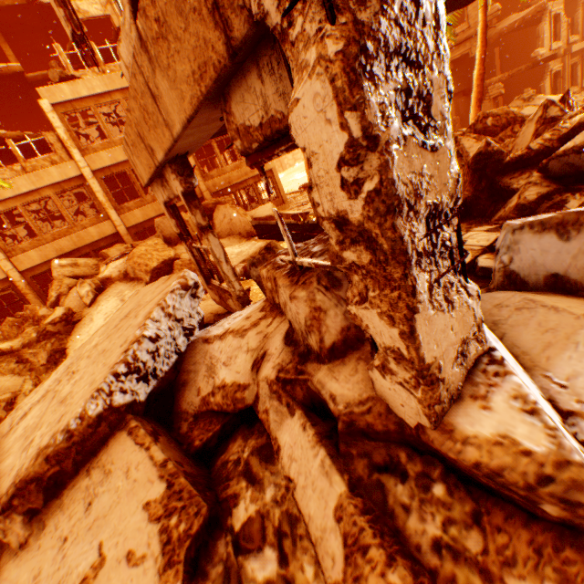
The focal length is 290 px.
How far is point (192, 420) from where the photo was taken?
9.77 feet

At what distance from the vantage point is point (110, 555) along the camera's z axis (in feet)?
6.48

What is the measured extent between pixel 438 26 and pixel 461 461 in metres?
1.75

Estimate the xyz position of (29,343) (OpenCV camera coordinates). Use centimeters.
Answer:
(-868, 170, 966)

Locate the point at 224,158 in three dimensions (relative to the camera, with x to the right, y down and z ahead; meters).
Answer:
(-5.56, -11.09, 24.22)

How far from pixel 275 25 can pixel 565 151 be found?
487cm

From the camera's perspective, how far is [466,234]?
4.38m

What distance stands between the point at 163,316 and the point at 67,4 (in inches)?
177

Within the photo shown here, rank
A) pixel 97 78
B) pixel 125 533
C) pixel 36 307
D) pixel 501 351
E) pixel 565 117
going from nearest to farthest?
1. pixel 501 351
2. pixel 125 533
3. pixel 565 117
4. pixel 36 307
5. pixel 97 78

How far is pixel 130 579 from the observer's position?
183cm

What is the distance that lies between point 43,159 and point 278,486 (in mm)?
17909

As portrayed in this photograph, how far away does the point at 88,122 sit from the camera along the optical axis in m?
18.0

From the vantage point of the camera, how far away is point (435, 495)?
153cm

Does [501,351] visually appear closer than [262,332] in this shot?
Yes

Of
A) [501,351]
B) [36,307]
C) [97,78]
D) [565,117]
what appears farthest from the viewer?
[97,78]

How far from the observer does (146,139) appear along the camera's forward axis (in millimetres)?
3324

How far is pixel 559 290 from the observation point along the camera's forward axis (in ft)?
8.27

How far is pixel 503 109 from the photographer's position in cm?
745

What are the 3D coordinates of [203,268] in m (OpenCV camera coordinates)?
(-1.64, -0.43, 5.42)

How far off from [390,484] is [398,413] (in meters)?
0.39

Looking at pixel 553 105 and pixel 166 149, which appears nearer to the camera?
pixel 166 149

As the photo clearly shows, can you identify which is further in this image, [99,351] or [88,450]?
[99,351]

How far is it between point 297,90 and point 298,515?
2216 mm
